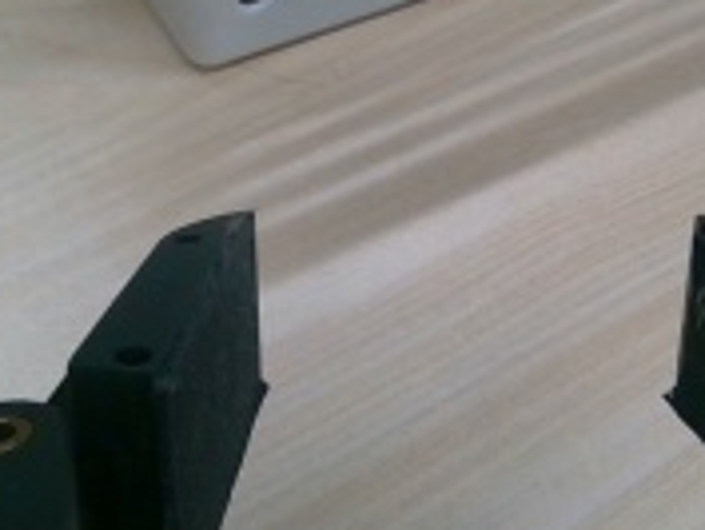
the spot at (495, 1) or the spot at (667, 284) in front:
spot at (667, 284)
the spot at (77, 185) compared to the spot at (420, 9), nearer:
spot at (77, 185)
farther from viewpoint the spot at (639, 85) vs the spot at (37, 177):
spot at (639, 85)
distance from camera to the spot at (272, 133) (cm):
19.0
